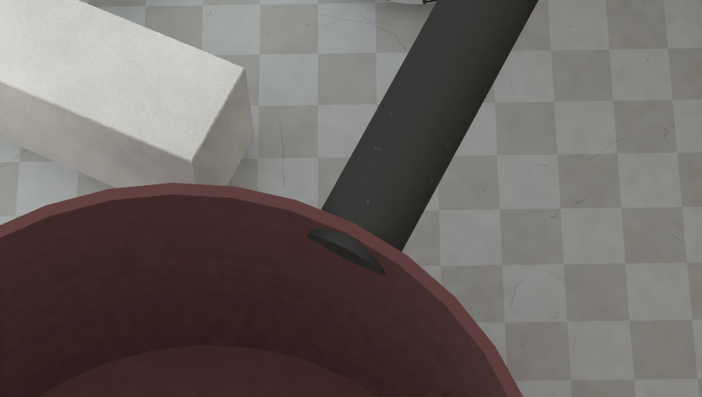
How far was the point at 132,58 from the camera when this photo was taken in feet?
1.726

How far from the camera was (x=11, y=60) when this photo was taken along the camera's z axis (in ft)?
1.727

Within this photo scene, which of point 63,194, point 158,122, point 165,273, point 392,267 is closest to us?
point 392,267

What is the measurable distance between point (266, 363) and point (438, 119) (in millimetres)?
108

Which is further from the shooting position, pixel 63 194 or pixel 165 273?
pixel 63 194

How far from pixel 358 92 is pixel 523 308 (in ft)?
0.273

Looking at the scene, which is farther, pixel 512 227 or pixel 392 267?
pixel 512 227

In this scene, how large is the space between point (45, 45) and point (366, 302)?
125mm

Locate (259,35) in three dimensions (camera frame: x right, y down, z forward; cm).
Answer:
(-2.7, -4.9, 57.6)

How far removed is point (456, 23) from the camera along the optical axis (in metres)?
0.456

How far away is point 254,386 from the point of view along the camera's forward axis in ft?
1.719

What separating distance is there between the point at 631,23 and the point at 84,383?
0.194m

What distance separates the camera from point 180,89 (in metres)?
0.522

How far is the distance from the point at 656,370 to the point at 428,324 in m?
0.101

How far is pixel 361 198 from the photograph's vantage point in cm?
44.6

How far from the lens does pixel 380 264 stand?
44.6cm

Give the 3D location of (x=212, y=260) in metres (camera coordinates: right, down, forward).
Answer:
(-0.035, 0.016, 0.480)

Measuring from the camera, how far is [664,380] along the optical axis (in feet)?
1.729

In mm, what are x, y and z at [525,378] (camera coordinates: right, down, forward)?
(48, 49, 528)

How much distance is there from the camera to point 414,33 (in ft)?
1.888

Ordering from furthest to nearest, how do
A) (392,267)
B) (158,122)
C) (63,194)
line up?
(63,194) → (158,122) → (392,267)

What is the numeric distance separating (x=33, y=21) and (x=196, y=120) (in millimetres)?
56
